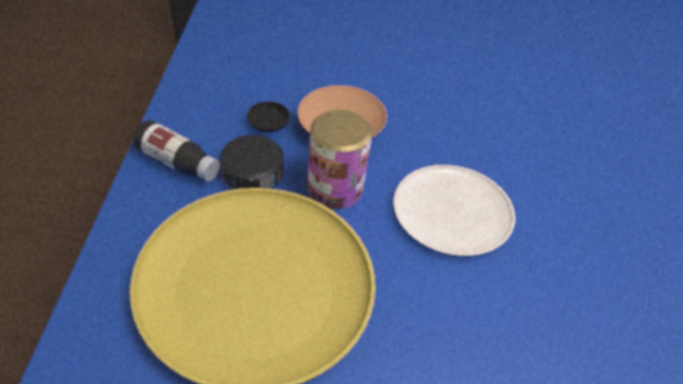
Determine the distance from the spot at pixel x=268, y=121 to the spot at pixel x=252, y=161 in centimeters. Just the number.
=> 12.3
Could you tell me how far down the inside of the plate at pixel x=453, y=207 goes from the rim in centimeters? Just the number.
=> 0.9
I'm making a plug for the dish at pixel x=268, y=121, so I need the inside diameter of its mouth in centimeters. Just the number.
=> 5.8
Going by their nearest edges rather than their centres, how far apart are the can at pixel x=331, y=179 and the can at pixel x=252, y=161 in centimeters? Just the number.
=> 3.5
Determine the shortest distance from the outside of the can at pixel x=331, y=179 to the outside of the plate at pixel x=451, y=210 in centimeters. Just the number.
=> 4.2
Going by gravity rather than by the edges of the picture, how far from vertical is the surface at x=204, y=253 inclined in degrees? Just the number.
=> 90
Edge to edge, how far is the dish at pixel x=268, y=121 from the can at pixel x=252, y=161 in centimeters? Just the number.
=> 3.3
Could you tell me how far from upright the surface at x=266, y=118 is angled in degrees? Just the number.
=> 89
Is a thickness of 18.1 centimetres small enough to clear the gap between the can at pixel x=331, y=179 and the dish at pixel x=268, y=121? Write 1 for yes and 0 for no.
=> 0
